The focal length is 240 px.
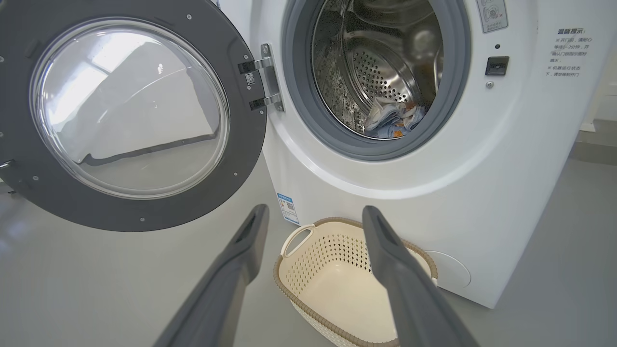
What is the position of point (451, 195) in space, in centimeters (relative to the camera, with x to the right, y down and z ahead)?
(22.3, 3.7, 36.3)

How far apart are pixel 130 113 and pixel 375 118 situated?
478mm

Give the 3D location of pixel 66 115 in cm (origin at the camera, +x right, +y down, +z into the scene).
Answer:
(-35.4, -8.3, 33.4)

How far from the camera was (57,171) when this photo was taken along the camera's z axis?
1.137 feet

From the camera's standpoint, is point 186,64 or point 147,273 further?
point 147,273

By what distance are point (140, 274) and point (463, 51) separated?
91.1 centimetres

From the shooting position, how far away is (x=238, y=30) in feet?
1.47

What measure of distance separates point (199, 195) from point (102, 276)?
54.0 centimetres

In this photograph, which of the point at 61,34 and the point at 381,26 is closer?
the point at 61,34

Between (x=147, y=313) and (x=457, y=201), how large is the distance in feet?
2.38

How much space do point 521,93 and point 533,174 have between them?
101 millimetres

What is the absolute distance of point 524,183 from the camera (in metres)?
0.29

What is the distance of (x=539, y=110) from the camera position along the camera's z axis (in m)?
0.25

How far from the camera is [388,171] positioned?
1.436ft

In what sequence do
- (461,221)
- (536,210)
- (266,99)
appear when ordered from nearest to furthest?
(536,210) < (461,221) < (266,99)

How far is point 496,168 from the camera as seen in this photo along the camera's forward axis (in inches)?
12.03

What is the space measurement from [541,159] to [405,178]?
18.5 centimetres

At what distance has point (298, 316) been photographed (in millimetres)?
503

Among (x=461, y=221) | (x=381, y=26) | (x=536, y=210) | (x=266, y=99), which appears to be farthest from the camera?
(x=381, y=26)

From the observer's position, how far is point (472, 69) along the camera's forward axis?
0.28 m

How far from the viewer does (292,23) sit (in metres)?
0.40

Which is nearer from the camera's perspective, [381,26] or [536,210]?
[536,210]

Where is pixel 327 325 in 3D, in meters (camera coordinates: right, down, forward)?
(0.029, 0.226, 0.346)
